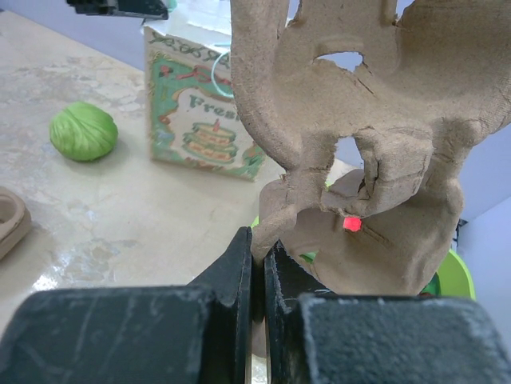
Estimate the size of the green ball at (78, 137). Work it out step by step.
Actual size ≈ 9.4 cm
Edges: (62, 154), (104, 112)
Size in pixels = √((104 - 62)² + (154 - 112)²) = 59 px
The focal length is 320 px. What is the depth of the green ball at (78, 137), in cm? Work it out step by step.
Distance from the camera = focal length × actual size / size in pixels = 320 × 9.4 / 59 = 51.0 cm
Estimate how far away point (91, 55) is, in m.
0.700
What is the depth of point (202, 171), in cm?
59.5
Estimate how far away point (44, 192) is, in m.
0.499
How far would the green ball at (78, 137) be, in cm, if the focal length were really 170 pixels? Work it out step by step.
Distance from the camera = focal length × actual size / size in pixels = 170 × 9.4 / 59 = 27.1 cm
